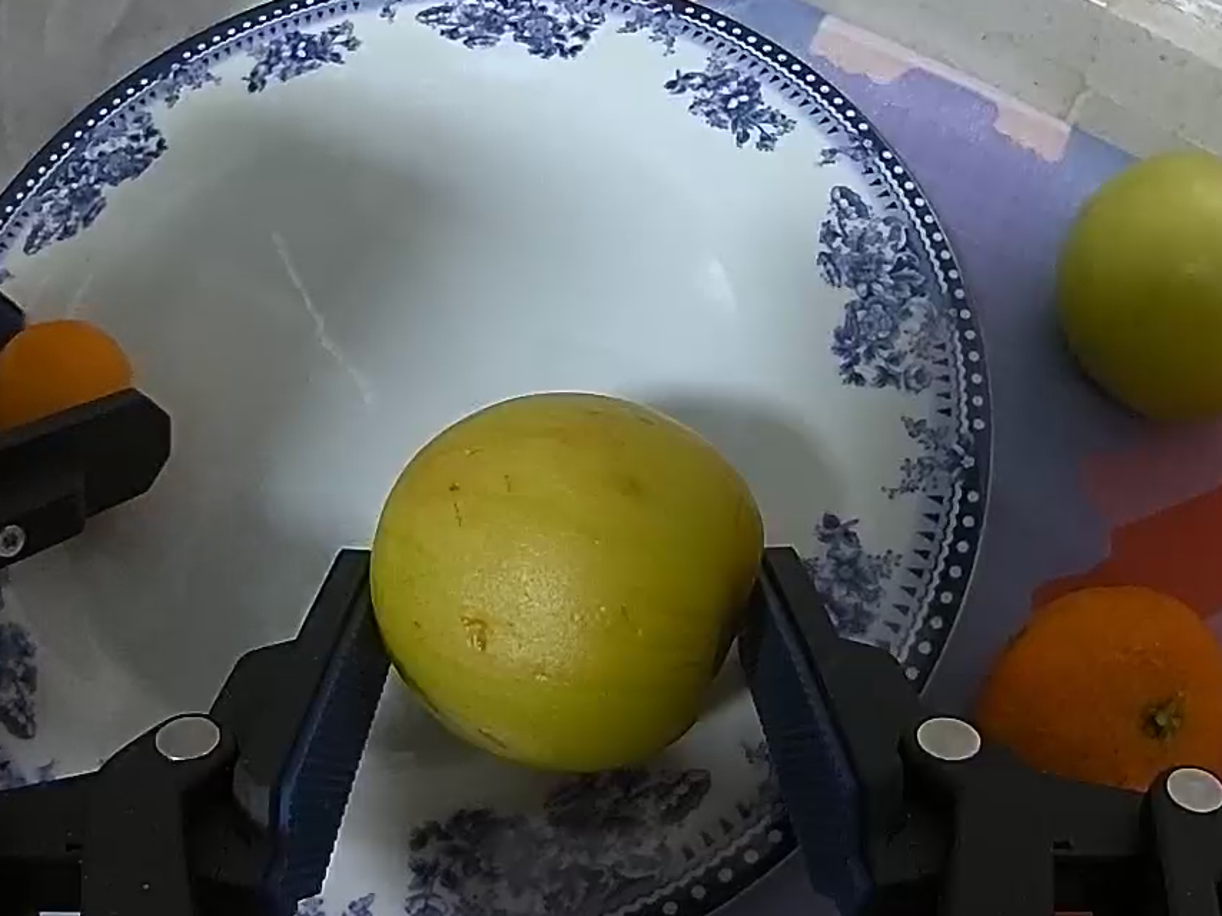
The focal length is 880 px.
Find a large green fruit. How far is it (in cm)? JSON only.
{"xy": [564, 558], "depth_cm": 9.2}
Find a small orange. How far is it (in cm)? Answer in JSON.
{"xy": [1112, 687], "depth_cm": 9.0}
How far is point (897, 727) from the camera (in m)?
0.077
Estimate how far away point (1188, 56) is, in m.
0.139
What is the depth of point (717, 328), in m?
0.156
